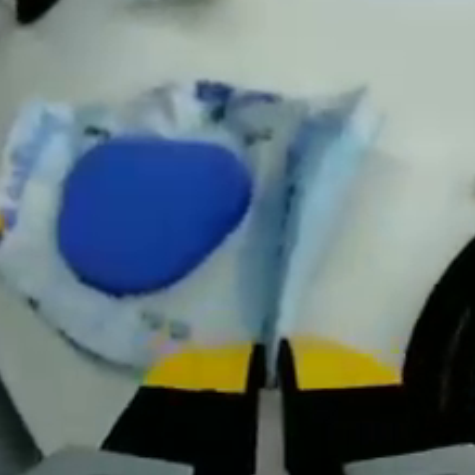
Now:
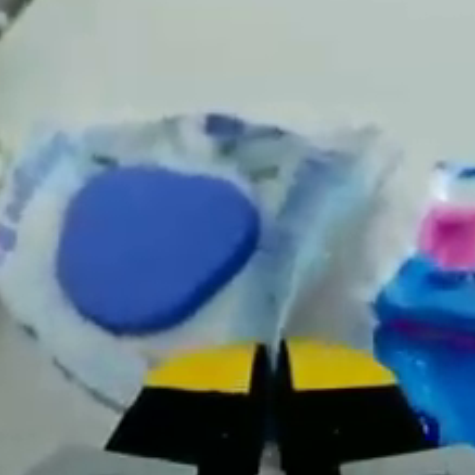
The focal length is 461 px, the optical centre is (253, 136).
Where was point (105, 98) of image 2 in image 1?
out of view
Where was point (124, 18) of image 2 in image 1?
out of view
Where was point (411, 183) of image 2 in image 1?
out of view
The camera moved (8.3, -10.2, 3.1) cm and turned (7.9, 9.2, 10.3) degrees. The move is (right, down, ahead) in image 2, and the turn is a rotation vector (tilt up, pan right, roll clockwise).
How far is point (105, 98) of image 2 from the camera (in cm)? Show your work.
Match in image 1: out of view, so can't triangulate
Depth by eye: about 29.3 cm
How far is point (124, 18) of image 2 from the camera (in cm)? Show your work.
Match in image 1: out of view, so can't triangulate
Depth by eye: about 36.2 cm
